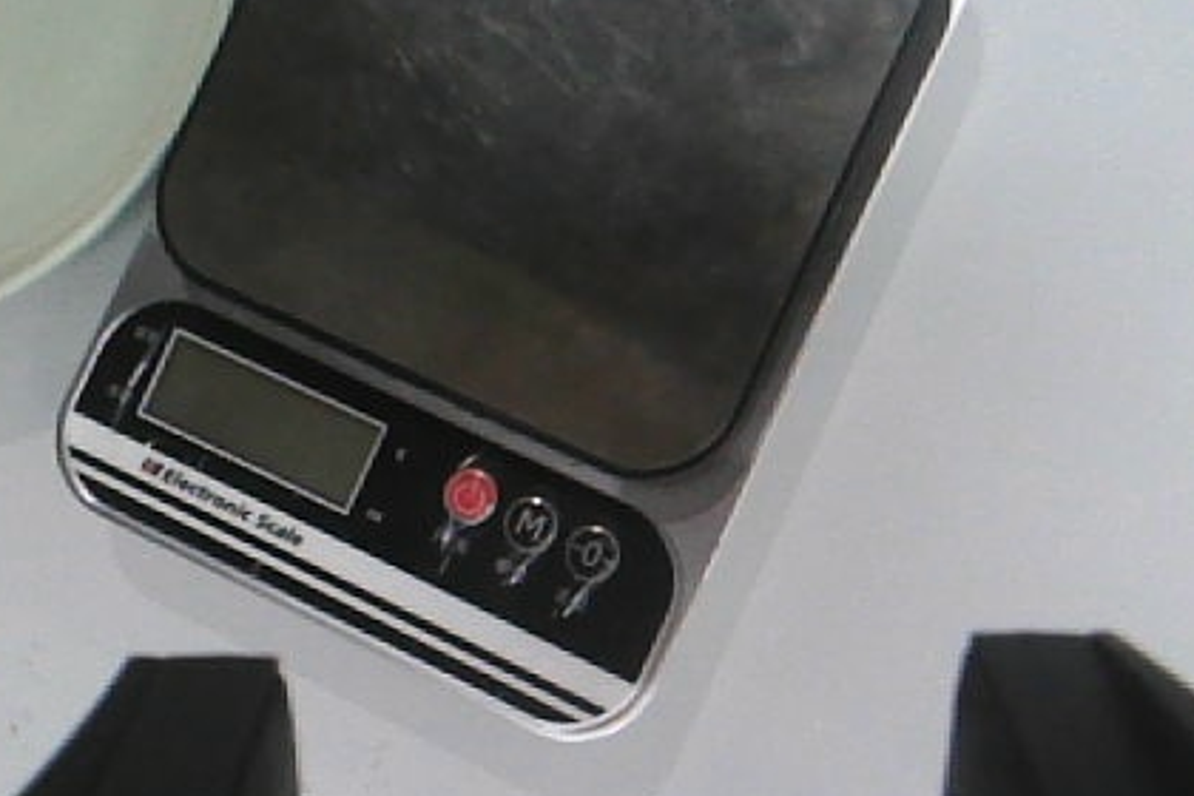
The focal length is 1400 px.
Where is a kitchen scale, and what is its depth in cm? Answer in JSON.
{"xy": [524, 166], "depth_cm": 29.0}
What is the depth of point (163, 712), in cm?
10.0
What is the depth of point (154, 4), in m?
0.338
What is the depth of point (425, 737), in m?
0.316
